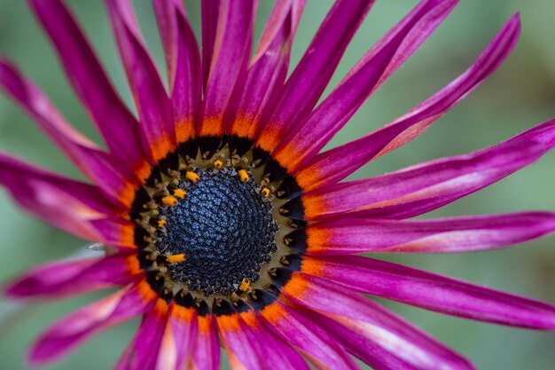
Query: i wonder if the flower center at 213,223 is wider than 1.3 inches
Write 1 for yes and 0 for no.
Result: 0
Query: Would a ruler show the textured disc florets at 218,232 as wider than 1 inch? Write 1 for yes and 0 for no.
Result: 0
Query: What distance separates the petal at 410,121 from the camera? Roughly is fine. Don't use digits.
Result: Five inches
